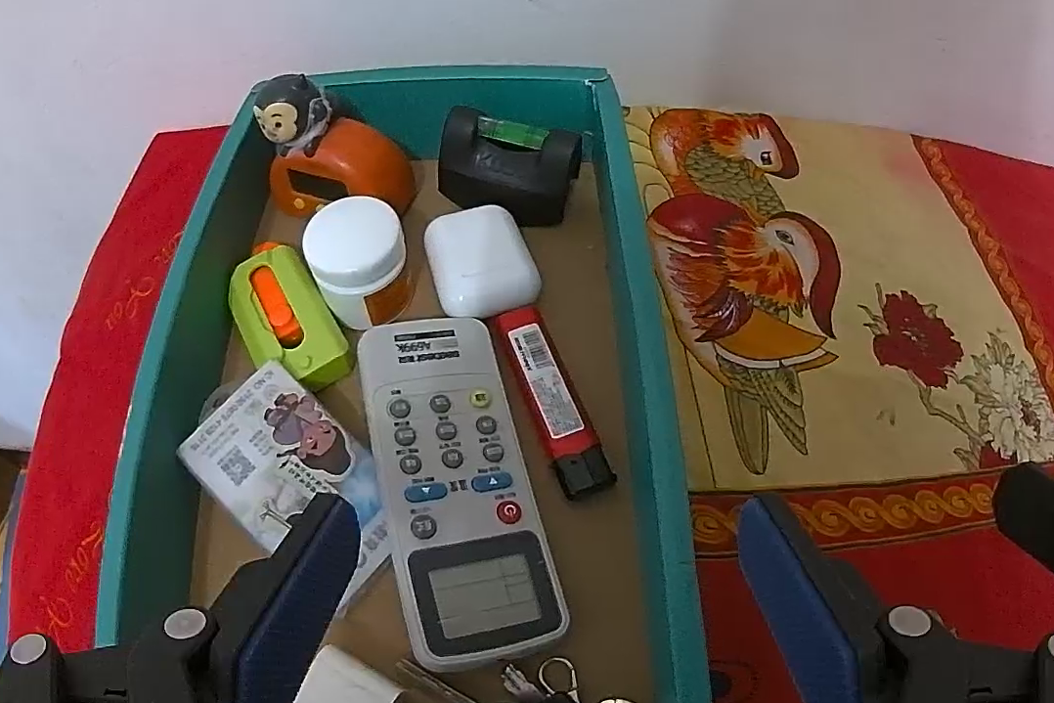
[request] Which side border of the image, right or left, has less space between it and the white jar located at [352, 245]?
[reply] left
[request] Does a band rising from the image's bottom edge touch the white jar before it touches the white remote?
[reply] no
